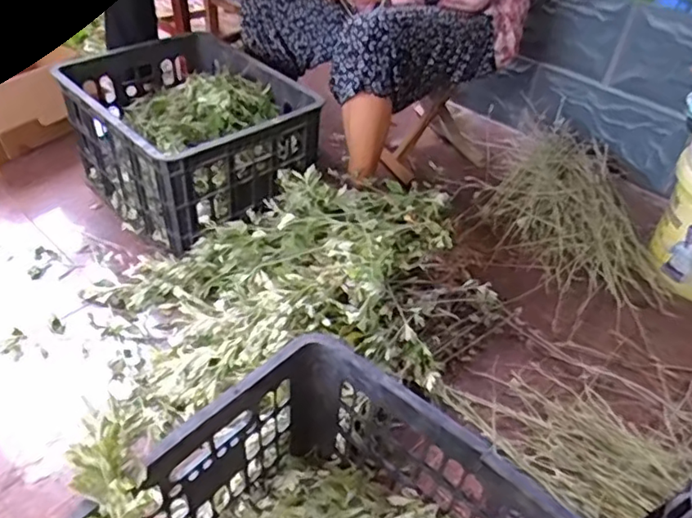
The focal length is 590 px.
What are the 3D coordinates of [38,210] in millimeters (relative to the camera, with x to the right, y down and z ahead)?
(-713, -113, 1357)

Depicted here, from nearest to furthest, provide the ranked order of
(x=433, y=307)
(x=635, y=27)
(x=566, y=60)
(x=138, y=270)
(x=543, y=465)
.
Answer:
(x=543, y=465) → (x=433, y=307) → (x=138, y=270) → (x=635, y=27) → (x=566, y=60)

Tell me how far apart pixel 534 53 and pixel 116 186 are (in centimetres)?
118.3

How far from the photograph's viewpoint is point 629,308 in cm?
115.1

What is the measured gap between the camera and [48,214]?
128.8 cm

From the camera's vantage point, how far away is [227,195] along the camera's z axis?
1.167m

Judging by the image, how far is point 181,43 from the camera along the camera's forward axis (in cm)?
149.7

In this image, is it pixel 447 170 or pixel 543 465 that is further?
pixel 447 170

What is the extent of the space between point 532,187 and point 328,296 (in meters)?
0.711

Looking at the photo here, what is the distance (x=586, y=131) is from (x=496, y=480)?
130.5 cm

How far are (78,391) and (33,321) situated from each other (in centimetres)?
19.0

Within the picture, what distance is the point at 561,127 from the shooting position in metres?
1.641

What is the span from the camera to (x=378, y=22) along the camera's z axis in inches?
40.63

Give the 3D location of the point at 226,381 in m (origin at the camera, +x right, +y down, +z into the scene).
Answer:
(-0.184, 0.189, 0.907)

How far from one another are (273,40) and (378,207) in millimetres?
589

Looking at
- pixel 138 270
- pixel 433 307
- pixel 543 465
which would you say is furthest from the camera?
pixel 138 270

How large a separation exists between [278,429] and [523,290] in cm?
66.6

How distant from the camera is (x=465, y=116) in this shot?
1.874 m

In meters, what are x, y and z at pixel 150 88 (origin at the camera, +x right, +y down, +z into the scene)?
(-0.488, -0.425, 1.458)

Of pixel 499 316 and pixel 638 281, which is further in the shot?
pixel 638 281

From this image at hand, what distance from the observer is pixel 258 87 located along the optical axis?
1.358 meters

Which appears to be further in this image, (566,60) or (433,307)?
(566,60)

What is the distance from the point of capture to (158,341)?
3.399ft
